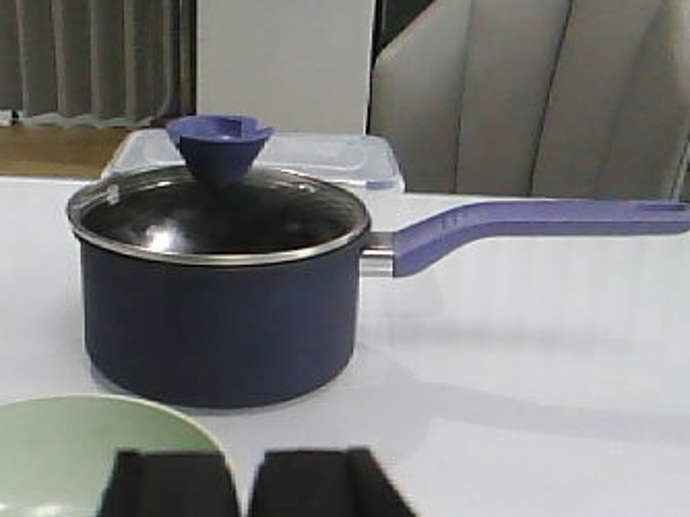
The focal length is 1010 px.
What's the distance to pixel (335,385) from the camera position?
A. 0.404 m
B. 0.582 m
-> B
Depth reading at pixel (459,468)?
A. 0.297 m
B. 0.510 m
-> B
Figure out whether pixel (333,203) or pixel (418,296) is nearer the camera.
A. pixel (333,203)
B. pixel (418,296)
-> A
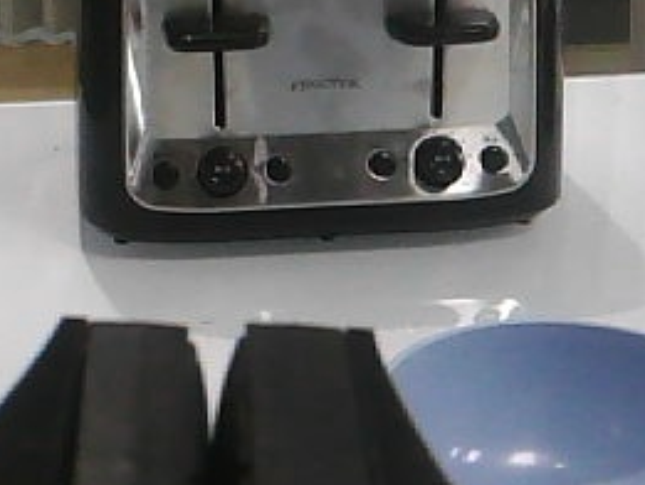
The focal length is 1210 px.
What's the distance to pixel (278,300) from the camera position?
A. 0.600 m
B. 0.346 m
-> A
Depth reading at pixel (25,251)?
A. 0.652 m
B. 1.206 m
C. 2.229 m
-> A
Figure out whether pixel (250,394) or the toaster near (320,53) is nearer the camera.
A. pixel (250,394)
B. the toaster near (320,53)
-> A
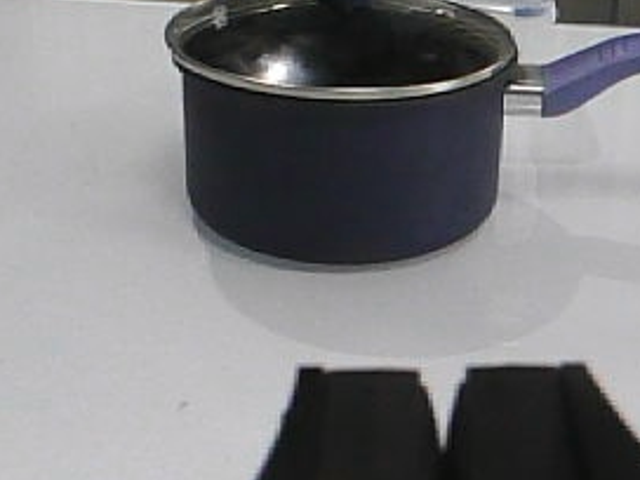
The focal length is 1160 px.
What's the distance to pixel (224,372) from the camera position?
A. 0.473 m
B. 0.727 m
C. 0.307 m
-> A
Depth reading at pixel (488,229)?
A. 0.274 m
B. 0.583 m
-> B
